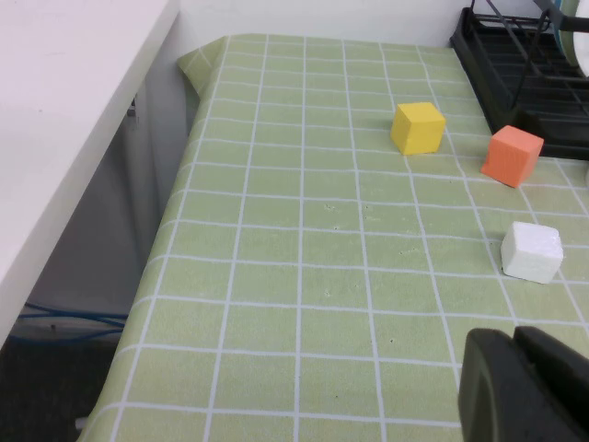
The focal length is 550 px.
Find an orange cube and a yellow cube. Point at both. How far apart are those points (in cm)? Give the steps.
Orange cube: at (513, 149), depth ≈ 49.5 cm
Yellow cube: at (418, 124), depth ≈ 52.5 cm
Gap in the image plane ≈ 8.2 cm
Depth gap = 52.5 − 49.5 = 3.0 cm
Total distance = √(gap in the image plane² + depth gap²) = √(8.2² + 3.0²) = 8.7 cm
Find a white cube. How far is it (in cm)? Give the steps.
Location: (532, 255)
Edge pixels: (501, 245), (562, 259)
Size in the image = √((562 − 501)² + (259 − 245)²) = 63 px
Real size ≈ 4.5 cm
Distance from the camera = focal length × real size / size in the image = 550 × 4.5 / 63 = 39.3 cm
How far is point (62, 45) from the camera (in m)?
0.600
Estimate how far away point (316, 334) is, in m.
0.367
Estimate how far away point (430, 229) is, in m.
0.457
